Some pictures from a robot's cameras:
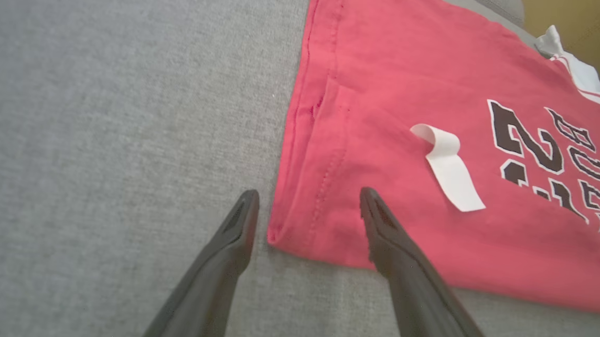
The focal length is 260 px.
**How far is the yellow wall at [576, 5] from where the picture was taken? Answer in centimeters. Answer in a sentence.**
The depth is 47.0 centimeters.

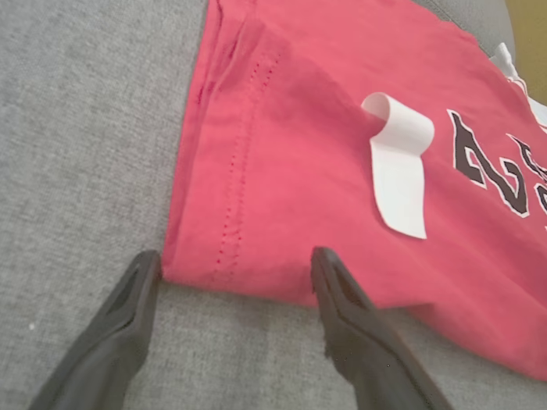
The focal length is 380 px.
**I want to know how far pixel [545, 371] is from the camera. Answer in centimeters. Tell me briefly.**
Somewhere near 18.5 centimeters.

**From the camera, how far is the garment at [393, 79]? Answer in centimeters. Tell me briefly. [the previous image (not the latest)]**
Maybe 16.0 centimeters.

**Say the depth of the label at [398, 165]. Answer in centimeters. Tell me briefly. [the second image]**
Looks like 16.2 centimeters.

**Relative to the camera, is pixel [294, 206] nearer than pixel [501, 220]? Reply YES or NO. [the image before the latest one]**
YES

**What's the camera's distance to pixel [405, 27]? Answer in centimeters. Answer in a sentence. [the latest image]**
I'd estimate 25.6 centimeters.

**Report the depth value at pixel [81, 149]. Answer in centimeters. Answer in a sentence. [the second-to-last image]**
I'd estimate 9.8 centimeters.

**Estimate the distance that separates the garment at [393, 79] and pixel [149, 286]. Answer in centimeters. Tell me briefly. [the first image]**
roughly 16.5 centimeters

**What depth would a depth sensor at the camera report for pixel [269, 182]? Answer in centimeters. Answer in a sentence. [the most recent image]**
It's about 12.5 centimeters away.

